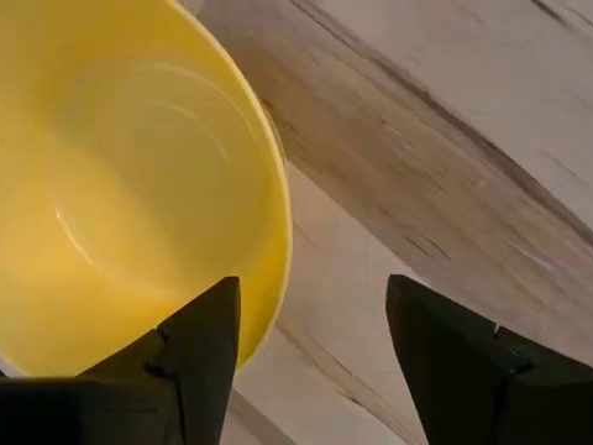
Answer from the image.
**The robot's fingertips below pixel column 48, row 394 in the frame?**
No.

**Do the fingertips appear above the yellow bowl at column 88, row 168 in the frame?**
No.

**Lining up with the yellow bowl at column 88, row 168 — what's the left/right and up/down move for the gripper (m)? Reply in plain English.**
Adjust 0.083 m to the left and 0.022 m up.

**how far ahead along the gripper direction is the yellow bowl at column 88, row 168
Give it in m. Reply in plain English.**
Around 0.052 m to go.

